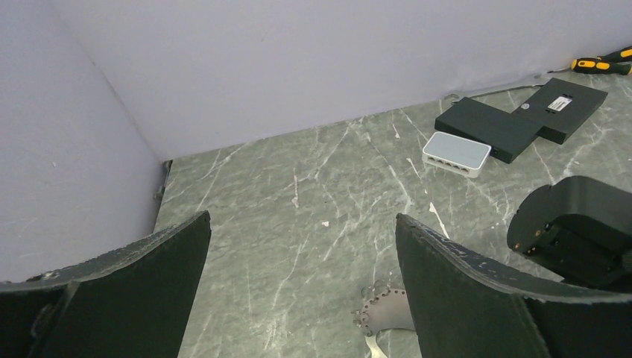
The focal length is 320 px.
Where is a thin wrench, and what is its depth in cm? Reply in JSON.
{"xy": [533, 80], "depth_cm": 70.3}
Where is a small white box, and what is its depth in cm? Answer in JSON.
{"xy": [451, 152], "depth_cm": 57.9}
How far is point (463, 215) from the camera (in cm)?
51.2
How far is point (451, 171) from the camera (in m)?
0.575
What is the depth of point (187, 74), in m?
0.629
